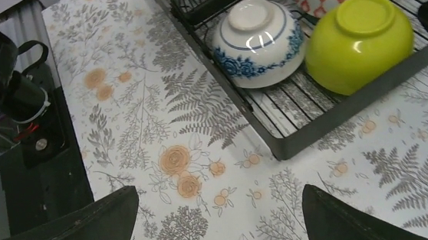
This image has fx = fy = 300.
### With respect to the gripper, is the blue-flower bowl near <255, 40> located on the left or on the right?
Right.

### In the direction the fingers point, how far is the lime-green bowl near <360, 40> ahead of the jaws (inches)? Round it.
About 7 in.

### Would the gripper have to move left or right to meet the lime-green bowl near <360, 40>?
Right.

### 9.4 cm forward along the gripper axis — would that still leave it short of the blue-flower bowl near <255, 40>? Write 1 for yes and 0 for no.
1

